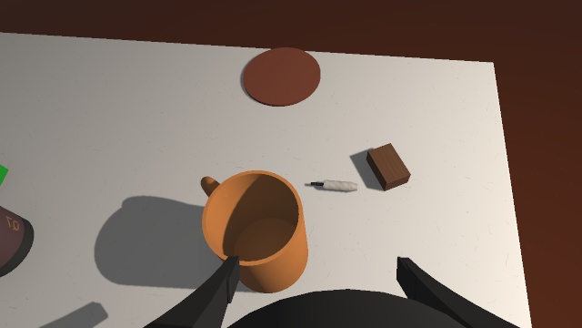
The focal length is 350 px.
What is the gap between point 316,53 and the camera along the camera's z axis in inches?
19.25

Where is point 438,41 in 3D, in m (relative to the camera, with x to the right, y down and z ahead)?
(0.735, -0.608, 1.751)

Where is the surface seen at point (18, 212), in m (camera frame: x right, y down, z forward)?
(-0.308, 0.055, 0.398)

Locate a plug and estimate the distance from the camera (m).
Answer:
(337, 185), 0.371 m

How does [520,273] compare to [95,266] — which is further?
[95,266]

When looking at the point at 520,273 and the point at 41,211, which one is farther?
the point at 41,211

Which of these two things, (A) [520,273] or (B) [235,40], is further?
(B) [235,40]

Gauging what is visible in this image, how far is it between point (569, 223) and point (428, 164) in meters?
1.21

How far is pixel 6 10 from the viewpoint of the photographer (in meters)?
2.21

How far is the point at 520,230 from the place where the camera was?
124.1 cm

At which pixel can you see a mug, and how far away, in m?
[257,228], 0.360 m

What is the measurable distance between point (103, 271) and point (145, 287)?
0.05m

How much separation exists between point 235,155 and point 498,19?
192.3 centimetres

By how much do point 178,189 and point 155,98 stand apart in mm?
149

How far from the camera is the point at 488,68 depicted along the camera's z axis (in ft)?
1.47

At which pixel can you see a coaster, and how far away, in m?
[282, 76], 0.466 m

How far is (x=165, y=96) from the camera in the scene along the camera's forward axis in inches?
18.56

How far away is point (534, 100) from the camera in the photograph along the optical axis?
1520 millimetres

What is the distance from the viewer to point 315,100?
446 millimetres

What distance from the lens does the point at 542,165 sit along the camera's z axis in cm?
136.1

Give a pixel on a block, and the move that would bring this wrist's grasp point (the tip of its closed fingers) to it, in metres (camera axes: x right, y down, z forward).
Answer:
[387,167], offset (0.088, -0.046, 0.200)
